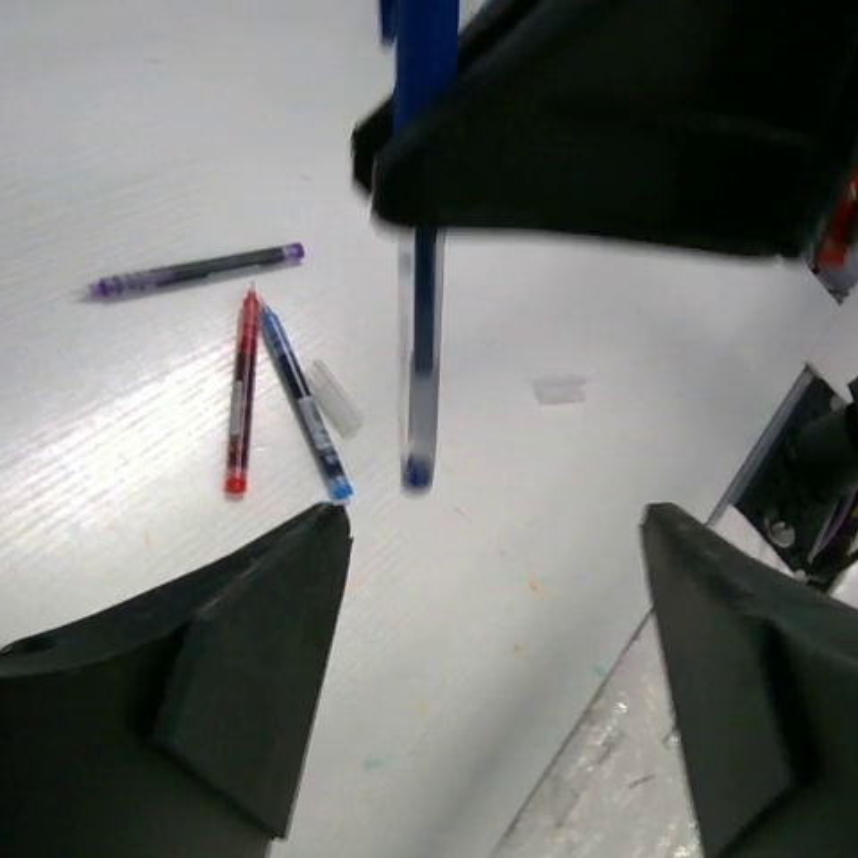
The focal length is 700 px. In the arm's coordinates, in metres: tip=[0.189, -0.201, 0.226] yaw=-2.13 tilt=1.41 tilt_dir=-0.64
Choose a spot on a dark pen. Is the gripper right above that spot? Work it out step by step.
Dark pen: at (193, 274)
Going straight down, the gripper lands at: (276, 677)
Gap right in the image ≈ -0.078 m
Gap up in the image ≈ 0.198 m
Image right, in the arm's axes = (cos(yaw), sin(yaw)) = (cos(-2.13), sin(-2.13)) = (-0.531, -0.848)
Image up, in the arm's axes = (-sin(yaw), cos(yaw)) = (0.848, -0.531)
Move = gap right × image right + gap up × image up = -0.078 × (-0.531, -0.848) + 0.198 × (0.848, -0.531) = (0.209, -0.039) m
New position = tip + move = (0.189, -0.201) + (0.209, -0.039) = (0.398, -0.240) m
Distance to move = √(0.209² + (-0.039)²) = 0.213 m
Lined up (within 0.02 m)? 0.213 ≥ 0.02, so no
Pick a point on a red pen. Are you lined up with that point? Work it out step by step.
Red pen: at (238, 394)
Going straight down, the gripper lands at: (276, 677)
Gap right in the image ≈ -0.042 m
Gap up in the image ≈ 0.134 m
Image right, in the arm's axes = (cos(yaw), sin(yaw)) = (cos(-2.13), sin(-2.13)) = (-0.531, -0.848)
Image up, in the arm's axes = (-sin(yaw), cos(yaw)) = (0.848, -0.531)
Move = gap right × image right + gap up × image up = -0.042 × (-0.531, -0.848) + 0.134 × (0.848, -0.531) = (0.136, -0.036) m
New position = tip + move = (0.189, -0.201) + (0.136, -0.036) = (0.325, -0.237) m
Distance to move = √(0.136² + (-0.036)²) = 0.141 m
Lined up (within 0.02 m)? 0.141 ≥ 0.02, so no
